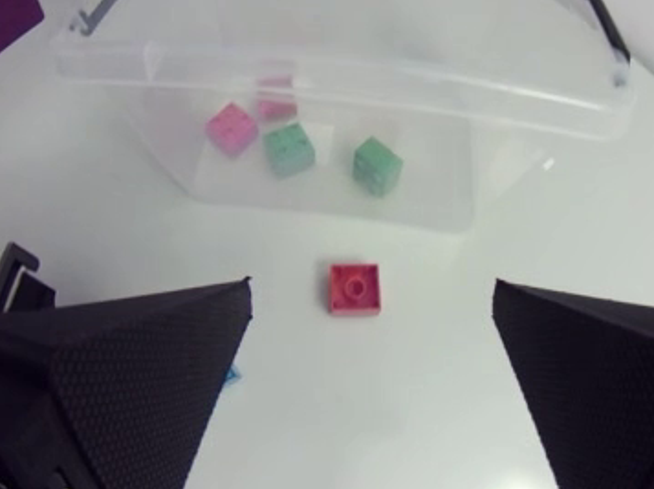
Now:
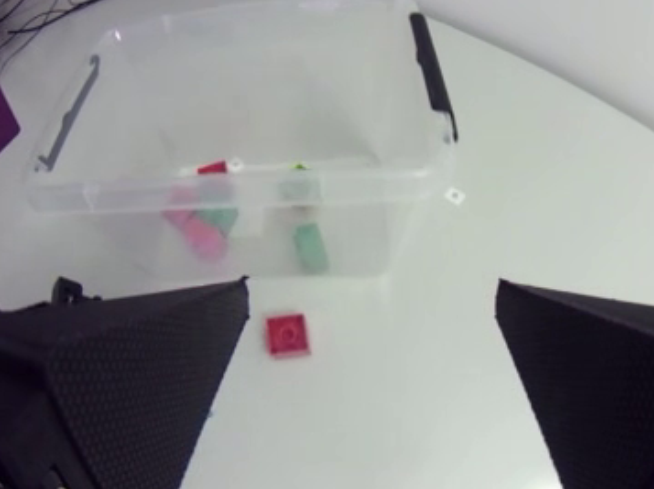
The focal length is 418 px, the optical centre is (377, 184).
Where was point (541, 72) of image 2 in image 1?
hidden
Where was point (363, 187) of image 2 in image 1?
[549, 113]
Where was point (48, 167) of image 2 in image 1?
[88, 28]
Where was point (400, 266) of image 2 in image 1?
[485, 226]
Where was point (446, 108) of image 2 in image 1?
[622, 49]
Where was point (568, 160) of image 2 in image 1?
[650, 148]
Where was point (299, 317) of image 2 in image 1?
[372, 268]
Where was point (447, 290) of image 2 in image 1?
[533, 261]
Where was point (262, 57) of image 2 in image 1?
out of view
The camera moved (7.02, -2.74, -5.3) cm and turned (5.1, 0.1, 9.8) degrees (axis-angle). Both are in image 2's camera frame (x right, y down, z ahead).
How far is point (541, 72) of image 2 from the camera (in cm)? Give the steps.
In image 1: hidden, so can't triangulate
Depth by eye: about 53.4 cm
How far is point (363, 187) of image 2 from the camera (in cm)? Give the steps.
In image 1: (549, 113)
Lens distortion: too large to triangulate
Depth by eye: about 21.0 cm
